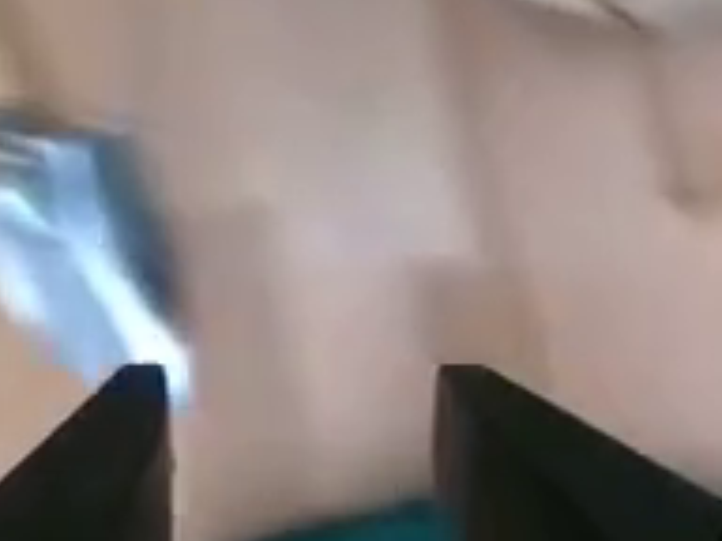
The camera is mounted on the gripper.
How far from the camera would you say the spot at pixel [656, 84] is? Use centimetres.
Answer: The range from the camera to the spot at pixel [656, 84] is 27.6 cm.
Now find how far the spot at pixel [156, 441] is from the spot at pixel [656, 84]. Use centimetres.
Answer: A string stretched from the spot at pixel [656, 84] to the spot at pixel [156, 441] would measure 21.0 cm.
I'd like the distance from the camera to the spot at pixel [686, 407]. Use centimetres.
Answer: The spot at pixel [686, 407] sits 27.8 cm from the camera.
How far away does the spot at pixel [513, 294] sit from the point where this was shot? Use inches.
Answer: The camera is separated from the spot at pixel [513, 294] by 11.1 in.
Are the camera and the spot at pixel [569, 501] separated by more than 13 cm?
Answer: No
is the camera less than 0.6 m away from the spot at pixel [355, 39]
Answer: Yes
